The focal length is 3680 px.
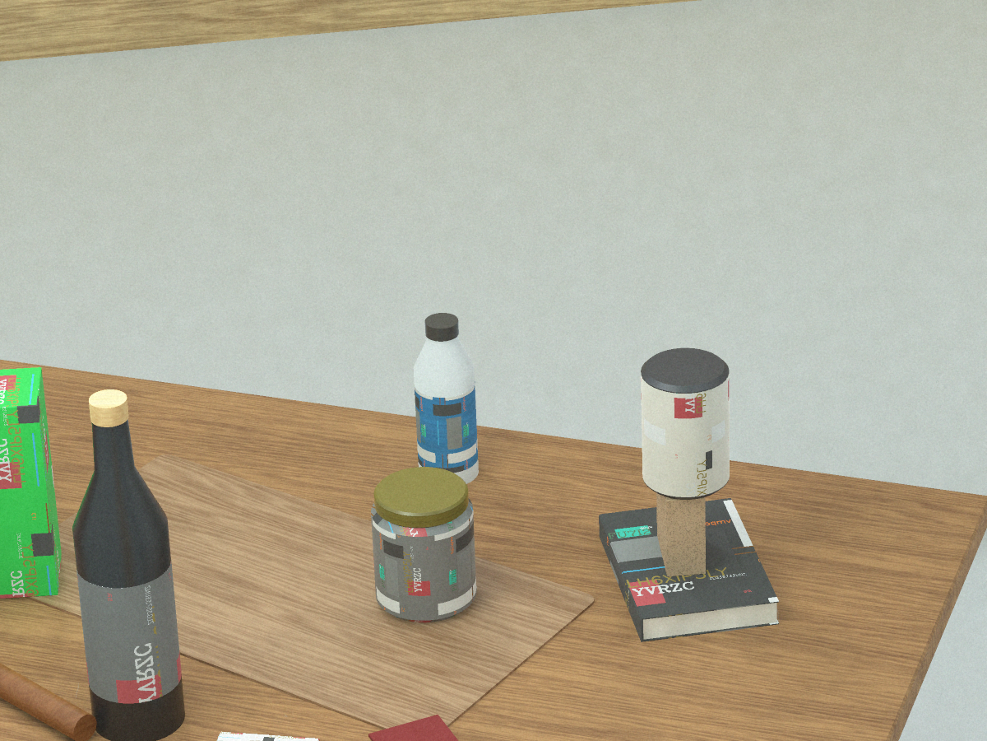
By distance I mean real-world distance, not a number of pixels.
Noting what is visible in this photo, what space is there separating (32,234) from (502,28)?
0.969 meters

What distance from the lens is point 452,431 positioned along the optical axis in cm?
330.5

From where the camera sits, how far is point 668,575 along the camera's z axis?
314.3 centimetres

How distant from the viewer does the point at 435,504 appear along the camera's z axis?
309.0 centimetres

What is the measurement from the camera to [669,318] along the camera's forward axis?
198.64 inches

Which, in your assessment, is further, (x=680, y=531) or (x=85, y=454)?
(x=85, y=454)

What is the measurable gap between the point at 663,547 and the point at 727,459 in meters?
0.104

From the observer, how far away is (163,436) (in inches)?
135.11

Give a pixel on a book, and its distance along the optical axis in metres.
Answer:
[691,597], 3.115 metres

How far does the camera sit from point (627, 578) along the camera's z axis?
3.144 m

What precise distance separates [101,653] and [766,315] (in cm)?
221.6

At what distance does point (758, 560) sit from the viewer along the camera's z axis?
124.51 inches

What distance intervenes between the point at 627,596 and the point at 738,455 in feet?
5.219

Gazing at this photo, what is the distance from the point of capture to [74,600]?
3182 mm

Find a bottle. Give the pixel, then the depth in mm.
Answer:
(126,589), 2921 mm

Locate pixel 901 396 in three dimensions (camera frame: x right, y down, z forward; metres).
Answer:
(0.535, 0.034, 4.833)

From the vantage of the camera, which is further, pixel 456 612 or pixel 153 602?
pixel 456 612

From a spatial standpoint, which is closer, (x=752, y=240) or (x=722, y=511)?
(x=722, y=511)

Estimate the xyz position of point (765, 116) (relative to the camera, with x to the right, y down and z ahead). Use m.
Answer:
(0.414, -0.386, 5.602)
